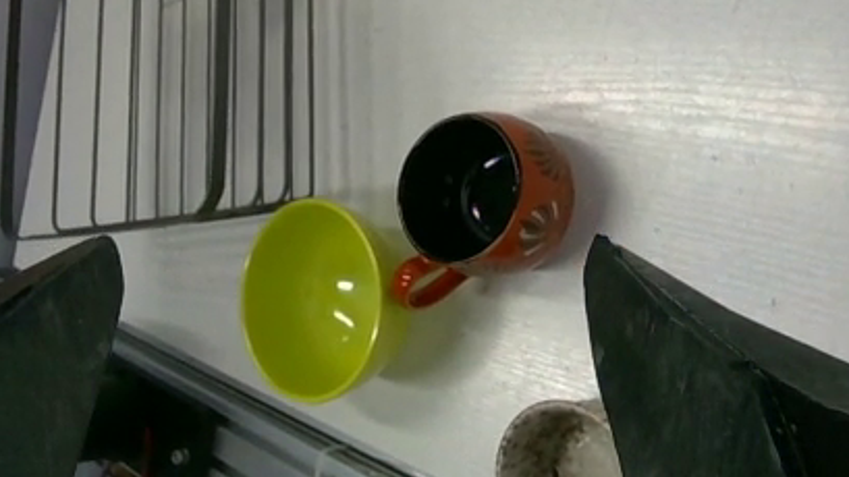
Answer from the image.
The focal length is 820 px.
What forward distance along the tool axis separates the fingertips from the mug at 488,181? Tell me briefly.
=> The mug at 488,181 is 18.3 cm ahead.
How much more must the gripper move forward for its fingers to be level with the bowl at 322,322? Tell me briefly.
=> About 15.4 cm along the axis.
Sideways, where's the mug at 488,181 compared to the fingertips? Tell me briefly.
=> Close to 6.2 cm right.
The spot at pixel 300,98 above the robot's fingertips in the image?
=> Yes.
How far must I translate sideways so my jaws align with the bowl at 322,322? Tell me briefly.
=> Should be 2.9 cm left.
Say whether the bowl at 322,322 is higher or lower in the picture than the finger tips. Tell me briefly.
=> In the picture, the bowl at 322,322 appears lower than the finger tips.
